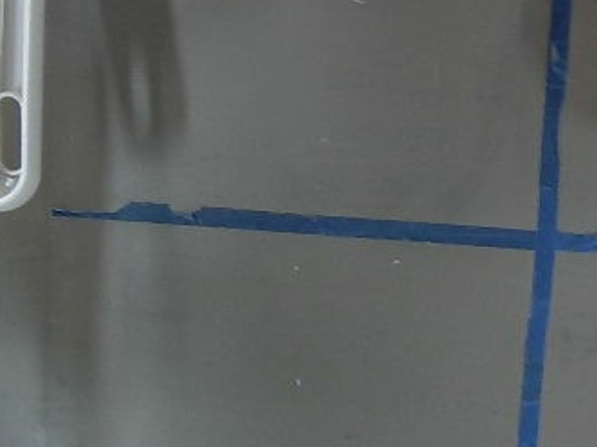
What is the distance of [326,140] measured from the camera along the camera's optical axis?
0.41m

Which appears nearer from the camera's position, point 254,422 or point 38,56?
point 38,56

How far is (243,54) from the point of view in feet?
1.33

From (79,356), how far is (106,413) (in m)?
0.03

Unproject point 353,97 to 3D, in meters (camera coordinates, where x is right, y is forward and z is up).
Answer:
(0.027, 0.404, 0.062)

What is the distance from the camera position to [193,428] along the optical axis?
43.7cm

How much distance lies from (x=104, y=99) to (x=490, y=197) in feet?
0.65

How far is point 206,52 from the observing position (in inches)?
16.05

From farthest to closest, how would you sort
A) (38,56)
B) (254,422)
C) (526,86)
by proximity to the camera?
(254,422) → (526,86) → (38,56)

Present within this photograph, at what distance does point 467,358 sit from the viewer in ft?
1.37

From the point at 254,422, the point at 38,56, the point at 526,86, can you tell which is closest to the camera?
the point at 38,56

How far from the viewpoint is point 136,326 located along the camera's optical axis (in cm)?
43.2

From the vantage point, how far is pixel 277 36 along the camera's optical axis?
403 millimetres

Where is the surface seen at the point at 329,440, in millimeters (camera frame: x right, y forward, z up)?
(16, 431, -111)

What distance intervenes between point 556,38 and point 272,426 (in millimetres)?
240

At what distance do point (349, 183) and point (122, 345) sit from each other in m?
0.14

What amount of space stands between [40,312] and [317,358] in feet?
0.47

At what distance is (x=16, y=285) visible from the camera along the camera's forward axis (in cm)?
43.5

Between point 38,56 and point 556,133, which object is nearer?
point 38,56

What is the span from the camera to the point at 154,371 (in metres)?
0.43

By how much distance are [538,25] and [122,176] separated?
0.22m

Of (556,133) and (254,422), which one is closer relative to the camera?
(556,133)

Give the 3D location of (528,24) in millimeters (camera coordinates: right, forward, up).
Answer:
(110, 390, 96)
